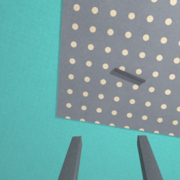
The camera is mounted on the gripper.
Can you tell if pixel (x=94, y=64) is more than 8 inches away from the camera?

yes

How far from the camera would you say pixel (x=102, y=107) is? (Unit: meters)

It's about 0.416 meters away.

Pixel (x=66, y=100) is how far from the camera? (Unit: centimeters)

Maybe 42.2 centimeters.

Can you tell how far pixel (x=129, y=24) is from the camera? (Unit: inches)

The depth is 13.7 inches.

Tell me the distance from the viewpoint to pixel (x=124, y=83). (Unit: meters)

Close to 0.389 meters.

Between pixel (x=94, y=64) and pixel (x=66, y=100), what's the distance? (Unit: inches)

They're about 3.8 inches apart.

